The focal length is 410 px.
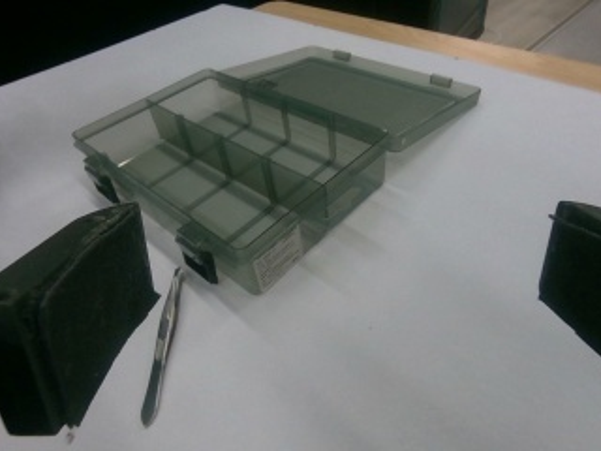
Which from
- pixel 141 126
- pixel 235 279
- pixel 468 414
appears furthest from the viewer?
pixel 141 126

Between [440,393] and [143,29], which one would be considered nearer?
[440,393]

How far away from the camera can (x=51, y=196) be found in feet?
1.070

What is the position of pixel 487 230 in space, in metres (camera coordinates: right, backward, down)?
(0.115, -0.247, 0.003)

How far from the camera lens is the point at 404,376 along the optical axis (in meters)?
0.189

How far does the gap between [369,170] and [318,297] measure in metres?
0.088

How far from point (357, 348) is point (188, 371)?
85 millimetres

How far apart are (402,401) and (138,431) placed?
121 mm

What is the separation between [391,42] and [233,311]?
0.419 meters

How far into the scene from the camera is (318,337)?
0.689ft

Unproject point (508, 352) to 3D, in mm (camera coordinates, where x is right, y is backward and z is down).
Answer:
(99, -191, 61)

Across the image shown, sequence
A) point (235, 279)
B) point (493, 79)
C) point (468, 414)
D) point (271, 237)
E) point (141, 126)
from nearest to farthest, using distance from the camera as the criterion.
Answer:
point (468, 414), point (271, 237), point (235, 279), point (141, 126), point (493, 79)

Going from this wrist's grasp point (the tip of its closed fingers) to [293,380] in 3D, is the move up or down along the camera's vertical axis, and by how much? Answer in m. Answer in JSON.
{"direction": "down", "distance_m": 0.068}

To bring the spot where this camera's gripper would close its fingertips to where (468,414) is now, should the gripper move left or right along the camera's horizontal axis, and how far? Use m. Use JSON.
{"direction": "right", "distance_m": 0.060}

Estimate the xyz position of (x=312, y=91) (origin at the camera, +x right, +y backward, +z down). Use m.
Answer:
(0.012, -0.391, -0.129)

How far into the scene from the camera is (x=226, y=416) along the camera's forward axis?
187 millimetres

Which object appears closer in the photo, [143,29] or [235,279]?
[235,279]

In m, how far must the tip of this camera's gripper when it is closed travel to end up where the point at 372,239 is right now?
0.145

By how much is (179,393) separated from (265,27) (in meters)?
0.491

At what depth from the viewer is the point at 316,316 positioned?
21.9 cm

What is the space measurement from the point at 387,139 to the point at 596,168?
150mm

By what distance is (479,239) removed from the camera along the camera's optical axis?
0.794 ft

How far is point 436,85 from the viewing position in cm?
37.0

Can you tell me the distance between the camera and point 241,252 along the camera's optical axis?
0.667ft

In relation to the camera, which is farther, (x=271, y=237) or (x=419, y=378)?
(x=271, y=237)

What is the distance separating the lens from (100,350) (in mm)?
73

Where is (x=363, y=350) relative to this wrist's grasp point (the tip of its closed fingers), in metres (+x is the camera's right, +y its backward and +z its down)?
(0.019, -0.090, 0.056)
